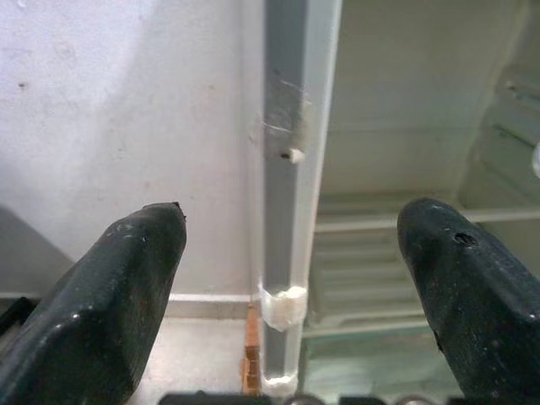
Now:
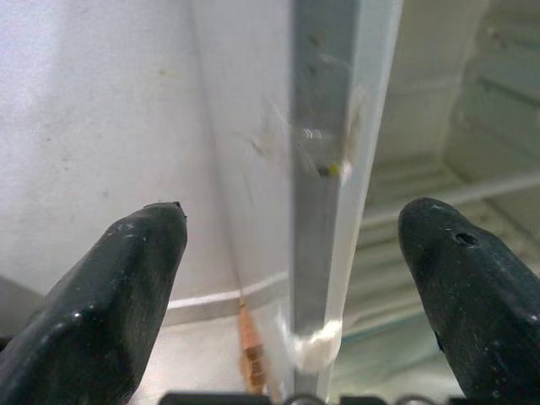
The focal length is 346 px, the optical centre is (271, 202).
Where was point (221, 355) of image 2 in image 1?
[225, 353]
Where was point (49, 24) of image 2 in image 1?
[129, 39]
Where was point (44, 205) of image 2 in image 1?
[96, 187]
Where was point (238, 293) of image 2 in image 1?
[249, 297]
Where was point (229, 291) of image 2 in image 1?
[241, 295]
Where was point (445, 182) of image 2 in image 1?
hidden
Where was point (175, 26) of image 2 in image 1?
[228, 51]
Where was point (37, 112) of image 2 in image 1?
[106, 108]
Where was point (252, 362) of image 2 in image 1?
[250, 361]
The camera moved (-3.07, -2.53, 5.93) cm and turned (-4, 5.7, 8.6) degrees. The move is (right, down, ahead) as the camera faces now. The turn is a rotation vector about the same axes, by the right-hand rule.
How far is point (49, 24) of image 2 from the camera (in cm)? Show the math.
In image 1: (129, 39)
Lens distortion: small
Corrected for the turn = (129, 39) rotated by (4, -5.7, -8.6) degrees = (54, 27)
Parallax in x = 54 - 49 = 5 px, too small to triangulate
Estimated depth ≈ 44.2 cm
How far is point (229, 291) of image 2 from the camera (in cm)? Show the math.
In image 1: (241, 295)
Lens distortion: small
Corrected for the turn = (241, 295) rotated by (4, -5.7, -8.6) degrees = (219, 276)
Parallax in y = 276 - 291 = -15 px
Pixels from centre = 276 - 202 = 74 px
Depth = (focal length × move down - pixels from centre × move ahead) / parallax = (346 × (-2.53) - 74 × 5.93) / (-15) = (-875.38 - 438.82) / (-15) = -1314.2 / (-15) = 87.6 cm
